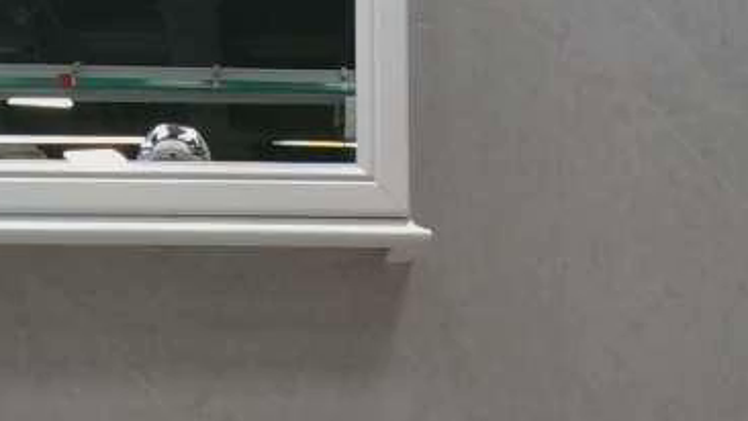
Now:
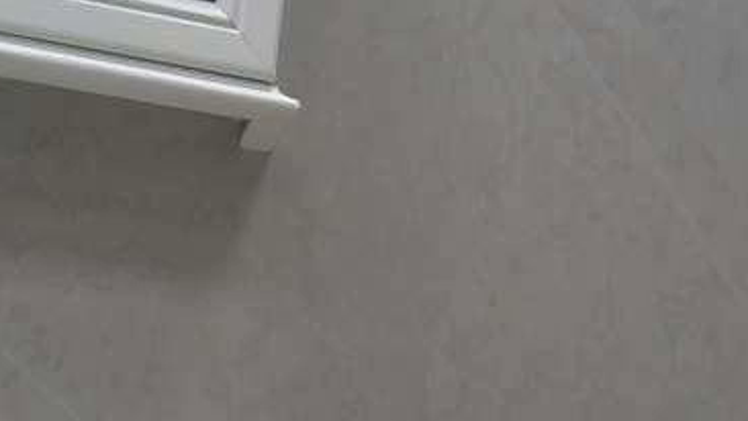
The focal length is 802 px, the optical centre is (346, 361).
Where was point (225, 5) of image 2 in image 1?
[364, 163]
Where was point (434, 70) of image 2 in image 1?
[541, 170]
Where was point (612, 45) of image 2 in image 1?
[701, 119]
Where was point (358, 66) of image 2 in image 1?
[475, 178]
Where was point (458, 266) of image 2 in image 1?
[583, 335]
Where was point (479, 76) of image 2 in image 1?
[582, 168]
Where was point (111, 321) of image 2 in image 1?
[298, 418]
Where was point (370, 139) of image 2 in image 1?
[493, 238]
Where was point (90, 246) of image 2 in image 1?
[276, 360]
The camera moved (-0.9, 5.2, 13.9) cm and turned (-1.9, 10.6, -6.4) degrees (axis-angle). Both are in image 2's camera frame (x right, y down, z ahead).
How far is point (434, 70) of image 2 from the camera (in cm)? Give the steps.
Match in image 1: (541, 170)
Lens distortion: small
Corrected for the turn = (541, 170) rotated by (1.9, -10.6, 6.4) degrees = (411, 162)
Parallax in y = 162 - 70 = 92 px
Pixels from centre = 162 - 361 = -199 px
Depth = (focal length * move down - pixels from centre * move ahead) / parallax = (802 * 5.2 - (-199) * 13.9) / 92 = (4170.4 - (-2766.1)) / 92 = 6936.5 / 92 = 75.4 cm
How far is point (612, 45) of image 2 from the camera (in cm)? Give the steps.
Match in image 1: (701, 119)
Lens distortion: small
Corrected for the turn = (701, 119) rotated by (1.9, -10.6, 6.4) degrees = (562, 137)
Parallax in y = 137 - 45 = 92 px
Pixels from centre = 137 - 361 = -224 px
Depth = (focal length * move down - pixels from centre * move ahead) / parallax = (802 * 5.2 - (-224) * 13.9) / 92 = (4170.4 - (-3113.6)) / 92 = 7284 / 92 = 79.2 cm
